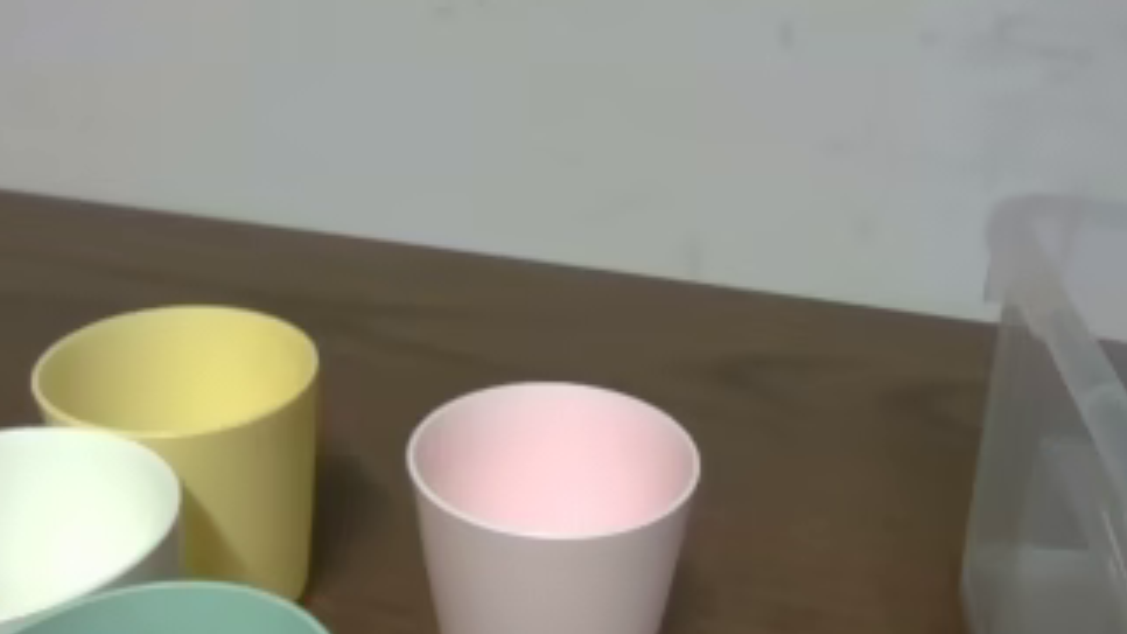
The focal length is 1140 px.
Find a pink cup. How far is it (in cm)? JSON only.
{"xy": [551, 467], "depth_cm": 34.2}
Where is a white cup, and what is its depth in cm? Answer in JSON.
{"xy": [15, 520], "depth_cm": 29.1}
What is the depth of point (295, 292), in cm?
56.7
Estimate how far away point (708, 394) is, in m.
0.520
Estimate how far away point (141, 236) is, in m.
0.607
